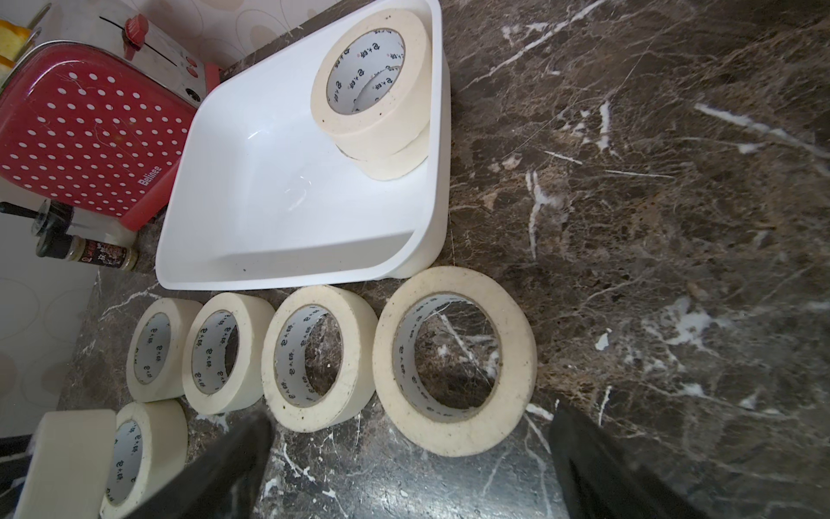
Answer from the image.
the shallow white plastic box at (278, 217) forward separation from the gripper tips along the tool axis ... 28.6 cm.
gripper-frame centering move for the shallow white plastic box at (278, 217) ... Left 17.4 cm / down 3.3 cm.
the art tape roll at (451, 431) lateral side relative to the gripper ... Right.
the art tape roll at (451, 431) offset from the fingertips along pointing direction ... 5.8 cm.
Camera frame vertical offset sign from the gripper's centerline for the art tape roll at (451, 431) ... Down.
